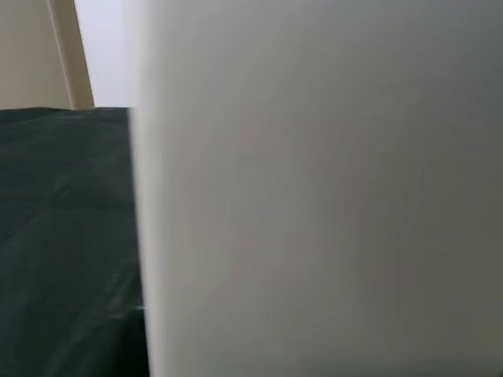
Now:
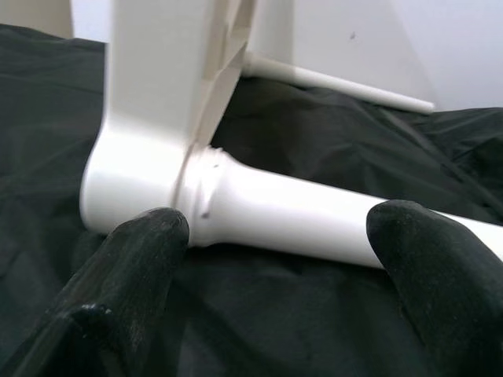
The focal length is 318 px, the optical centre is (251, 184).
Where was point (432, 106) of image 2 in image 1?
out of view
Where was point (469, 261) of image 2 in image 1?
on the gripper
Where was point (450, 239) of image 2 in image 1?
on the gripper
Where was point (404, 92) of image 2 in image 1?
out of view
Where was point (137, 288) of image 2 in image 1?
on the gripper
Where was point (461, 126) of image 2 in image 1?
out of view
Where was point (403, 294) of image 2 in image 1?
on the gripper
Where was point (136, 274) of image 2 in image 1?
on the gripper
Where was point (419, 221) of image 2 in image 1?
on the gripper
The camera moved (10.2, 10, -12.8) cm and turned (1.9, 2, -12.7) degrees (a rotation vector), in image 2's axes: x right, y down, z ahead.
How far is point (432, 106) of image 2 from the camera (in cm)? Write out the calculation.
In image 1: out of view, so can't triangulate
Depth: about 62.4 cm
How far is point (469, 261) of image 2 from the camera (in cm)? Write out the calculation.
In image 1: it moves with the camera, so can't triangulate
Depth: about 6.3 cm
